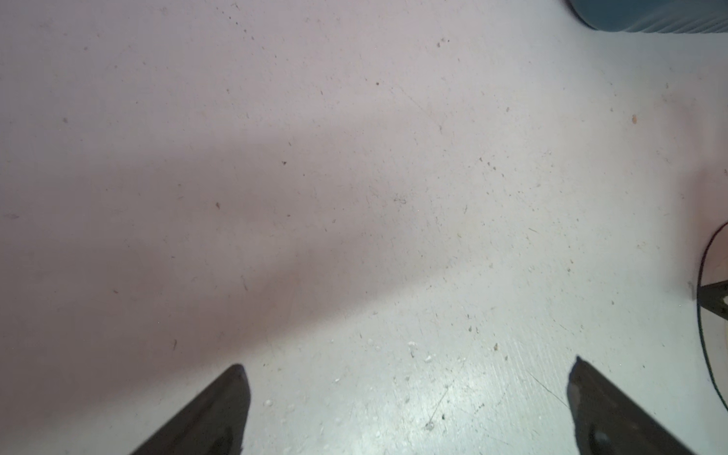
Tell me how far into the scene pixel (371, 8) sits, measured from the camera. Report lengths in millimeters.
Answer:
194
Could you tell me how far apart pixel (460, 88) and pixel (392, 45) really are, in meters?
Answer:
0.052
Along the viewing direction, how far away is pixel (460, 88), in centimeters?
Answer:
20.5
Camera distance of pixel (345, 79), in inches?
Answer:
7.3
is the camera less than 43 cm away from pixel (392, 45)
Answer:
Yes.
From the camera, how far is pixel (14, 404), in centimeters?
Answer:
14.5
